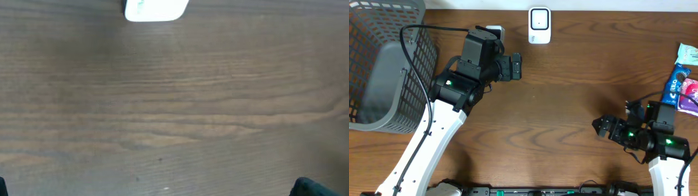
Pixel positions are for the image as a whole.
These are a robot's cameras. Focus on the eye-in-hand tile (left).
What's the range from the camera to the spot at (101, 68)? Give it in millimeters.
389 millimeters
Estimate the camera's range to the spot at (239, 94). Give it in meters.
0.447 meters
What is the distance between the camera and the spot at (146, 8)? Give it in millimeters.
404 millimeters
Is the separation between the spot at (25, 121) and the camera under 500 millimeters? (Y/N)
Y
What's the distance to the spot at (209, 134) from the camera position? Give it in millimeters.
412 millimeters
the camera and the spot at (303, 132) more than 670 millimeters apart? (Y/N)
N
